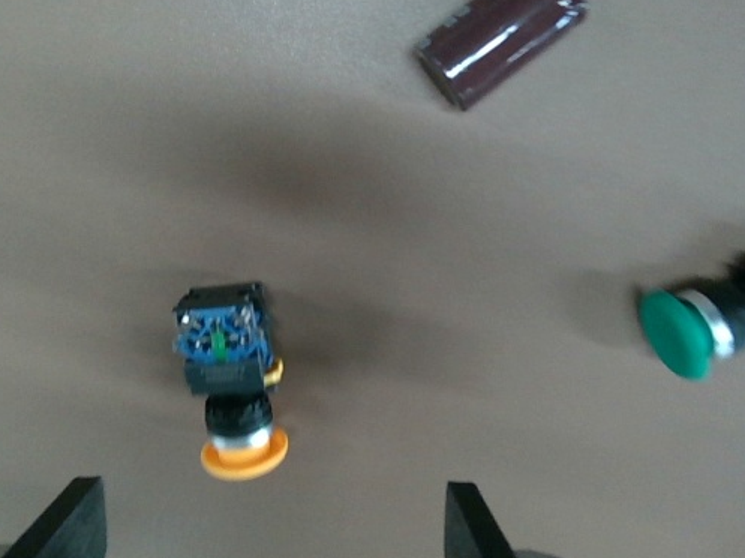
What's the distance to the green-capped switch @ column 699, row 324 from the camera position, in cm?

22.5 cm.

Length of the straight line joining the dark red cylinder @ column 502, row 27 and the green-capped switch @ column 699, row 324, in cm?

13.7 cm.

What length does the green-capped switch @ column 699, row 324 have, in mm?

38 mm.

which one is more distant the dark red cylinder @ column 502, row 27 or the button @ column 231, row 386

The button.

